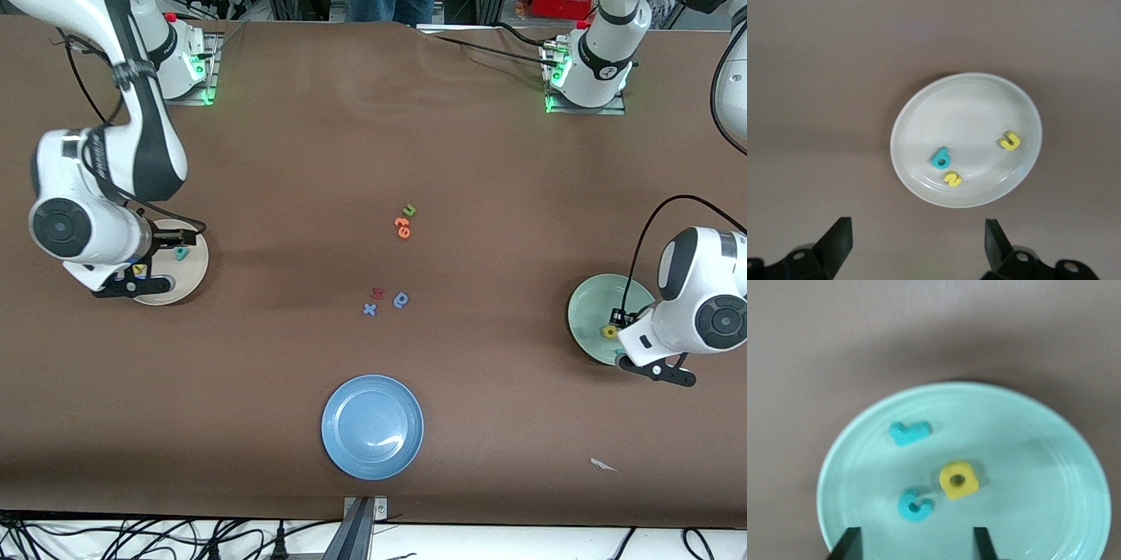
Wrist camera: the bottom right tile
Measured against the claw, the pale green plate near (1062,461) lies right.
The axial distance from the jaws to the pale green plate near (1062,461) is 4 cm.
